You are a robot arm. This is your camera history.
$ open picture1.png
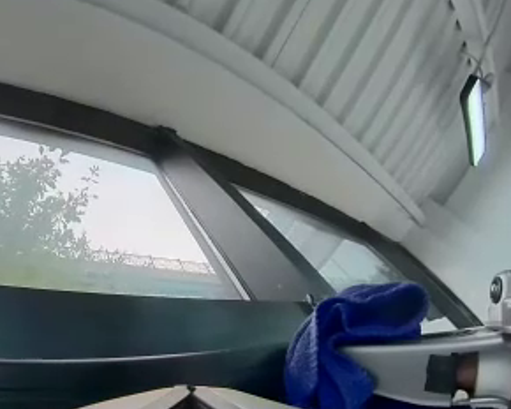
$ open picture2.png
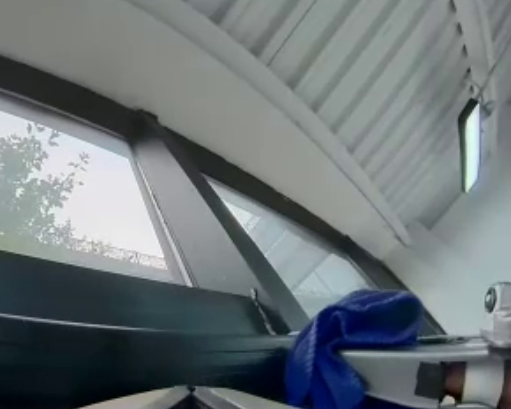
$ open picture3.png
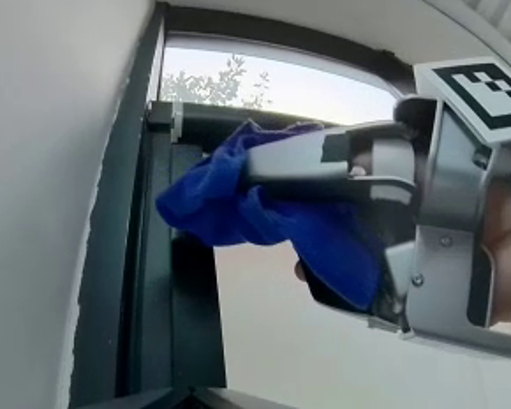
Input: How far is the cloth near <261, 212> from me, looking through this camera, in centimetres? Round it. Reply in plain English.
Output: Approximately 15 cm.
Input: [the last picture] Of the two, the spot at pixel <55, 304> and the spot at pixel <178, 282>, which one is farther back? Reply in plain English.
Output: The spot at pixel <178, 282> is farther.
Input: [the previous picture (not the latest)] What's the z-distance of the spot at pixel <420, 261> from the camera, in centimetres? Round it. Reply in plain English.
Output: That's 249 cm.
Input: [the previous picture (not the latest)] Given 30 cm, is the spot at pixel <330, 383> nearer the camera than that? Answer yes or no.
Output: Yes
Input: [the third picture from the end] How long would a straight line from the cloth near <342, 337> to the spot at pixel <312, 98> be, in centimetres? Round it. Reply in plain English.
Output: It comes to 152 cm.
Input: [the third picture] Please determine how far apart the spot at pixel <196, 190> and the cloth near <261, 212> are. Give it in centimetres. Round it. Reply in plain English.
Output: approx 4 cm
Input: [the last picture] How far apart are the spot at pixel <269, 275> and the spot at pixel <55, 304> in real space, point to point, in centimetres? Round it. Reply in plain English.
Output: Around 23 cm, point to point.
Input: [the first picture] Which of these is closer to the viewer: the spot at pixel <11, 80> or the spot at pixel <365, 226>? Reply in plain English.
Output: The spot at pixel <11, 80>, it seems.
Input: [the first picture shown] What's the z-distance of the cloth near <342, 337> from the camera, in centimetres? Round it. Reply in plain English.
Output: The camera is 15 cm from the cloth near <342, 337>.
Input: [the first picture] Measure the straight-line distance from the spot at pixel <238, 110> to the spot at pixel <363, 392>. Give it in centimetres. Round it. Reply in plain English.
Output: Estimated: 102 cm.
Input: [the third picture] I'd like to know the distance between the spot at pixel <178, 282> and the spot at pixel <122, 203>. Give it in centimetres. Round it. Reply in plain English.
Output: Around 8 cm, point to point.
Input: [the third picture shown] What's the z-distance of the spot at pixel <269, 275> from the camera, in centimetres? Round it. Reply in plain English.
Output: The camera is 30 cm from the spot at pixel <269, 275>.
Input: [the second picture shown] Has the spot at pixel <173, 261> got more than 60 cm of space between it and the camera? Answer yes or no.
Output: No
